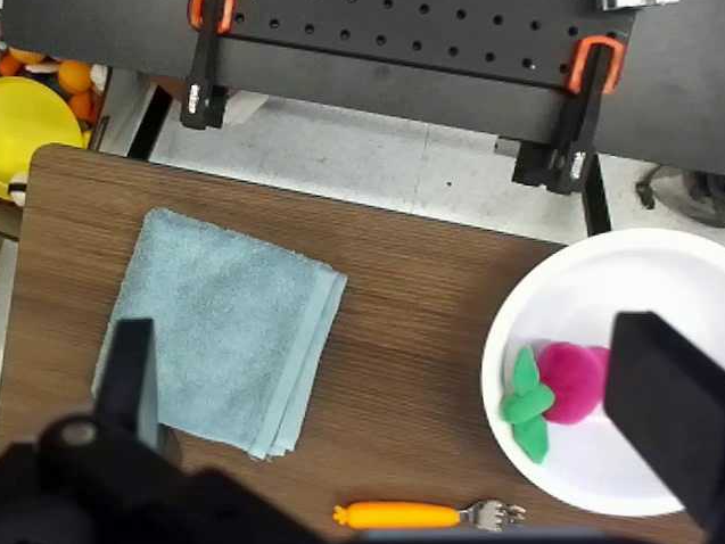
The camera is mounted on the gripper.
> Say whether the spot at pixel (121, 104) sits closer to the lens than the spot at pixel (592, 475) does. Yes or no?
no
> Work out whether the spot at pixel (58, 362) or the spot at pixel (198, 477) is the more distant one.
The spot at pixel (58, 362) is further.
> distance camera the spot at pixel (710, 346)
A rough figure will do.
I'd estimate 63 centimetres.
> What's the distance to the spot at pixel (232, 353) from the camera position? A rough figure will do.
It's about 63 centimetres away.
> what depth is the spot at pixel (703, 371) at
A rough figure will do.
Maybe 14 centimetres.
